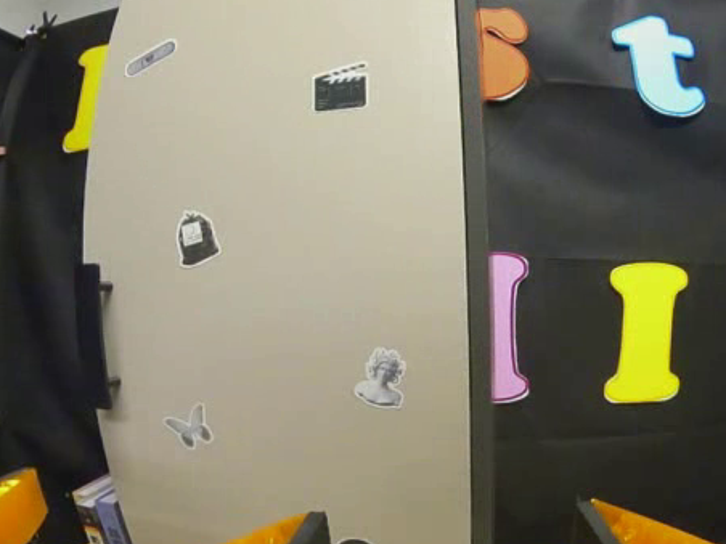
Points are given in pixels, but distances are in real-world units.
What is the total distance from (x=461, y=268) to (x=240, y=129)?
24.9cm

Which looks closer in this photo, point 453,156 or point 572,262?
point 453,156

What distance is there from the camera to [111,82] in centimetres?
49.5

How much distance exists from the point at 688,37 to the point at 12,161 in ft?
6.498

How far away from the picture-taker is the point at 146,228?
1.549 feet

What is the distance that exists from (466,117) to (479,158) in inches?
1.65

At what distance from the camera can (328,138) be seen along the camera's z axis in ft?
1.414

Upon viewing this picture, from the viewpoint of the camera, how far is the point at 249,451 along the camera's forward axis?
17.27 inches

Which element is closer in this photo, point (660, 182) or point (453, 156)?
point (453, 156)

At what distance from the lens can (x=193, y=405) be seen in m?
0.455

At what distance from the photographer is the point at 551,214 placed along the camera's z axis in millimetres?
1010

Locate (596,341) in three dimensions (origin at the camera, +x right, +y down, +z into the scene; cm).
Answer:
(47.2, 16.0, 95.6)

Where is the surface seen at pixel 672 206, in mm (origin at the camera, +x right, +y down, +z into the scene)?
(664, -168, 959)

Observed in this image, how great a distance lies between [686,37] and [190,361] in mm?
1376

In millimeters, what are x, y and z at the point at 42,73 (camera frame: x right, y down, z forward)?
(-1083, -733, 1339)

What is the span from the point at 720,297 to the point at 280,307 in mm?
960

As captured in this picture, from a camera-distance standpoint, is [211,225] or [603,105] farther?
[603,105]

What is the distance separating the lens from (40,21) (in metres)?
1.453

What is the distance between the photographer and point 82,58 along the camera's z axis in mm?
1288

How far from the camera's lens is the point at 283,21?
449 mm

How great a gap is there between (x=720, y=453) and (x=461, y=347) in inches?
36.43
